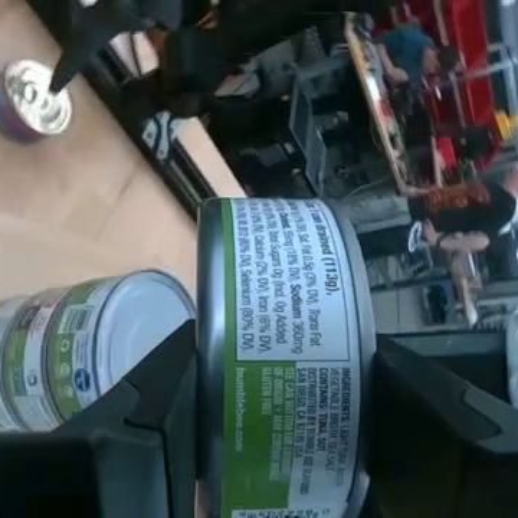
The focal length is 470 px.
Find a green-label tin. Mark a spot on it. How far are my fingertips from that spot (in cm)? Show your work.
Where the fingertips would meet: pixel (282, 341), depth ≈ 10.9 cm
Green-label tin: pixel (281, 360), depth ≈ 8.3 cm
Ahead = object depth − fingertip depth = 8.3 − 10.9 = -2.6 cm
Right of the fingertips ≈ -0.3 cm
Down from the fingertips ≈ -0.1 cm
Total distance = √(ahead² + right² + down²) = √((-2.6)² + (-0.3)² + (-0.1)²) = 2.6 cm
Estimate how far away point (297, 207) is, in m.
0.104
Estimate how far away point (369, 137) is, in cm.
386.4
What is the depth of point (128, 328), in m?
0.208
